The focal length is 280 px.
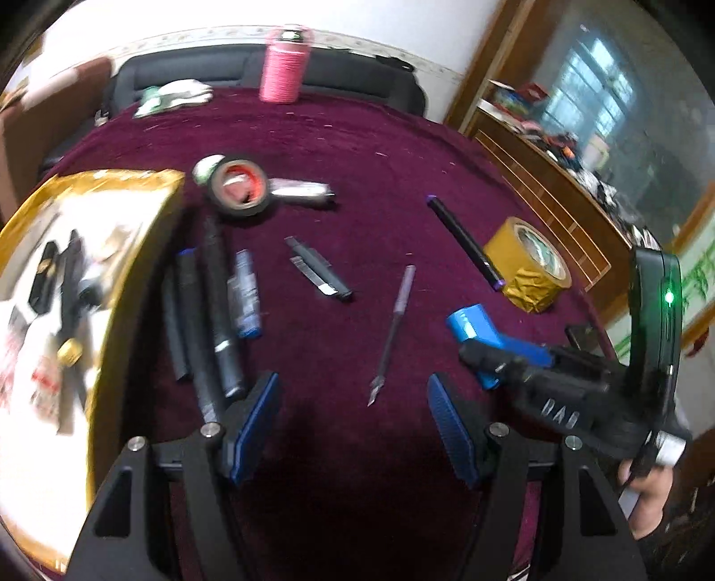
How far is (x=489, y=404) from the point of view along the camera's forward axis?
7.17 inches

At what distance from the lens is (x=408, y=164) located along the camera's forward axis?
0.394 metres

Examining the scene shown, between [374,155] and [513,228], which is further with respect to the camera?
[374,155]

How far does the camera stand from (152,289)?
15.5 cm

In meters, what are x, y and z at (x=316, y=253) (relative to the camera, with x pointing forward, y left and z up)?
(0.209, 0.030, 0.038)

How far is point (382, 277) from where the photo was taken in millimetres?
228

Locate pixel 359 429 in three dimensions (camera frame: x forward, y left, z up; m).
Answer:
(0.149, -0.003, -0.074)

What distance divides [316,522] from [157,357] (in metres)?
0.131

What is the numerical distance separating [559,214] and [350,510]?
1130mm

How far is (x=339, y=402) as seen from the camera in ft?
0.514

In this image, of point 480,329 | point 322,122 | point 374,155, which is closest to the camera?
point 480,329

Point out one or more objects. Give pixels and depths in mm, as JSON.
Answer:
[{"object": "thin pen", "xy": [393, 326], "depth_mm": 201}, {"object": "gold-edged tray", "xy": [134, 250], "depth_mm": 123}]

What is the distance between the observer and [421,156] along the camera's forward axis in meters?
0.438

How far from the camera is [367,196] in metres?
0.299

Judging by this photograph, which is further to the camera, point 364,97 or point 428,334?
point 364,97

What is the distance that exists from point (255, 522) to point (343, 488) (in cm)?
5.2

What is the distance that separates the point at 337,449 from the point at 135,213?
0.857 feet

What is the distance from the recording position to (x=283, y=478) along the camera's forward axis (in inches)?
4.75
